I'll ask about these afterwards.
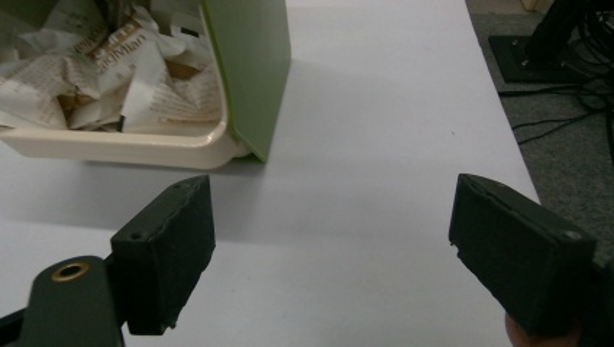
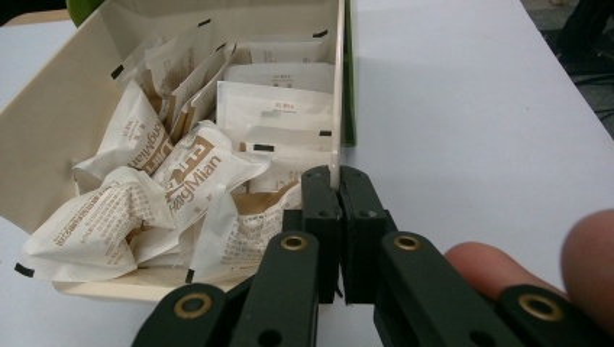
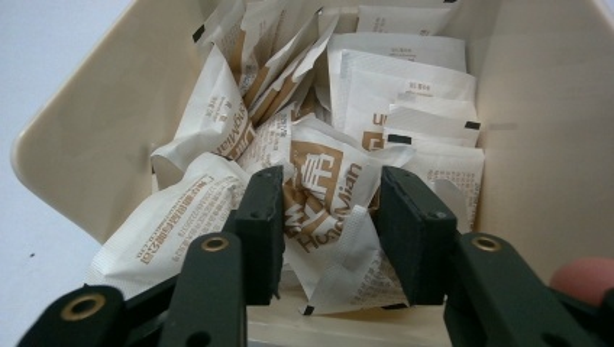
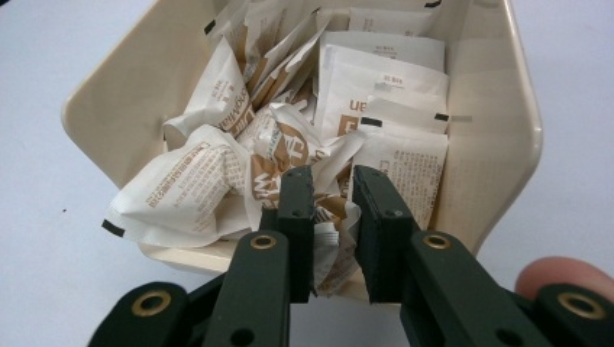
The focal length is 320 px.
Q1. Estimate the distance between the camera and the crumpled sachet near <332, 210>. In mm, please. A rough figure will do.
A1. 96

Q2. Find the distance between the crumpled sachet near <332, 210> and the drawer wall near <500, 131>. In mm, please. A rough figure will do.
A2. 52

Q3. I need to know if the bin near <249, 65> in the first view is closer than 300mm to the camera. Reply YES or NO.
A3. YES.

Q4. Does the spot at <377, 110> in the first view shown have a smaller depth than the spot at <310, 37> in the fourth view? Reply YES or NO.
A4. NO.

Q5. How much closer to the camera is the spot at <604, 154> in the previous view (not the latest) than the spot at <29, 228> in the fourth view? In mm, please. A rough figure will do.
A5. 147

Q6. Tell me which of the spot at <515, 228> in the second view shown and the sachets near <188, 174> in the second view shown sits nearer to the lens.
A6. sachets near <188, 174> in the second view shown

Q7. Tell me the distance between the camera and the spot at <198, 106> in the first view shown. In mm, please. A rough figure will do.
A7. 156

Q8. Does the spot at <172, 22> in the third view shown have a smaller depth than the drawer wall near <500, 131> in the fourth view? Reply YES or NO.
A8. NO.

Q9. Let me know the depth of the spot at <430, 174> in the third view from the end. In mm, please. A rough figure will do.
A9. 211

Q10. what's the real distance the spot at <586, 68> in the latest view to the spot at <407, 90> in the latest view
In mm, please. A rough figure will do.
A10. 190

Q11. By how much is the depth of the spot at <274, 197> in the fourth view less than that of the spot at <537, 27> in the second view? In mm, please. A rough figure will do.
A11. 1251

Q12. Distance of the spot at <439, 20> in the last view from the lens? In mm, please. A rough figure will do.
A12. 166

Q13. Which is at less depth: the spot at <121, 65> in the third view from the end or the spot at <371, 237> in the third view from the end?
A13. spot at <371, 237> in the third view from the end

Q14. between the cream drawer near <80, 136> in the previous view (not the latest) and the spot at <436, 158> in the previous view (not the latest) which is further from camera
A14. spot at <436, 158> in the previous view (not the latest)

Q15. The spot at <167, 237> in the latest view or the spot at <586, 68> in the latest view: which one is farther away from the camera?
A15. spot at <586, 68> in the latest view

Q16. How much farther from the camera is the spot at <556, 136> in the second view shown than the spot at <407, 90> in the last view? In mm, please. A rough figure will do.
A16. 66

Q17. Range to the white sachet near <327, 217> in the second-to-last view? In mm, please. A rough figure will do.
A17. 90

